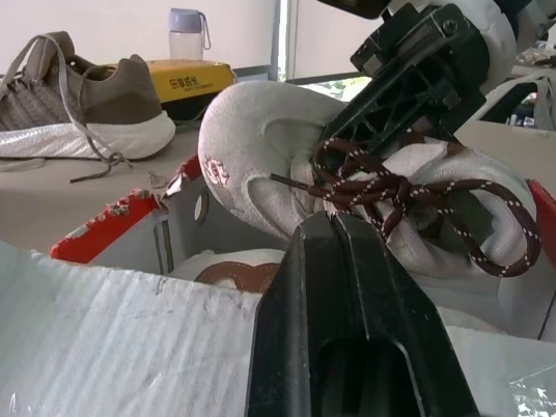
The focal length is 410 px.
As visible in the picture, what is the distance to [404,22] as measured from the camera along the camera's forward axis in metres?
0.179

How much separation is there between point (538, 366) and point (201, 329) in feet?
0.247

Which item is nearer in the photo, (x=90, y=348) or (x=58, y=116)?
(x=90, y=348)

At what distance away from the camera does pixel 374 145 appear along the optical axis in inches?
6.54

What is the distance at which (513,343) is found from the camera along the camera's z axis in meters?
0.091

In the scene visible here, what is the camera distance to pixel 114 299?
9.6 cm

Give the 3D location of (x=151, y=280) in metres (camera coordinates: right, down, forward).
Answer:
(-0.030, 0.017, 0.098)

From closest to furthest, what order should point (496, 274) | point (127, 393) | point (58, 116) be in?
point (127, 393) < point (496, 274) < point (58, 116)

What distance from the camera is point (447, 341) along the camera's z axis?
0.060m

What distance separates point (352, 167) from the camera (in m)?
0.156

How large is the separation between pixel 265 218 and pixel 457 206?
76 millimetres

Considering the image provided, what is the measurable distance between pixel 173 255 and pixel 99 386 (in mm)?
113

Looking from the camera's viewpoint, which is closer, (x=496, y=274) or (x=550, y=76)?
(x=496, y=274)

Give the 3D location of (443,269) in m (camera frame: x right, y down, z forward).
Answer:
(0.062, 0.023, 0.150)

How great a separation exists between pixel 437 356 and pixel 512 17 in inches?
7.62

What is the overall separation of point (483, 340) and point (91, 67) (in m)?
0.428

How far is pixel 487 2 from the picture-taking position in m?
0.180

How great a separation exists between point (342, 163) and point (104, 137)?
312 mm

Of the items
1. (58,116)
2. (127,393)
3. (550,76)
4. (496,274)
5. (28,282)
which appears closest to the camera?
(127,393)

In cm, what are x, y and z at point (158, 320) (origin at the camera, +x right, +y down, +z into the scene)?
(-2.6, 2.5, 9.1)

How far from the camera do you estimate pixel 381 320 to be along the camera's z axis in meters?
0.061

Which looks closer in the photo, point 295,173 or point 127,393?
point 127,393

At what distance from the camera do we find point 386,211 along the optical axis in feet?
0.487
